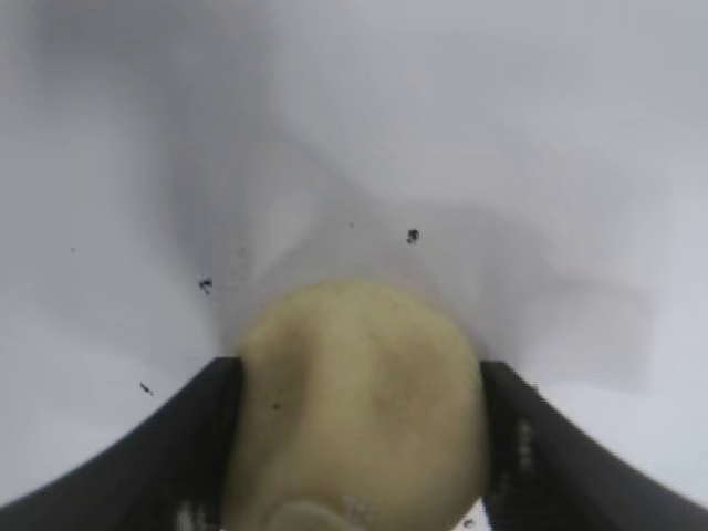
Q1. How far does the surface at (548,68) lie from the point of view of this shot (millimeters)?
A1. 115

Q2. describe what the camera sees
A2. A blurry, rounded pale yellow object sits between two dark gripper fingers over a whitish surface with a few small dark specks and soft shadows.

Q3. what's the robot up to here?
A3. It seems to be holding or picking up a round, pale yellow item between its dark fingers.

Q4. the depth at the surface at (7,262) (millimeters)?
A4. 130

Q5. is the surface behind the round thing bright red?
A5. No, it's whitish grey.

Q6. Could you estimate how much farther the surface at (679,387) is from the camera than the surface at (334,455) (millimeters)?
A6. 28

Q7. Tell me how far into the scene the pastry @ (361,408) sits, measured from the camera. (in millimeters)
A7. 101

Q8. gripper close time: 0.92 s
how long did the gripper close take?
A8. The gripper close took 0.92 s.

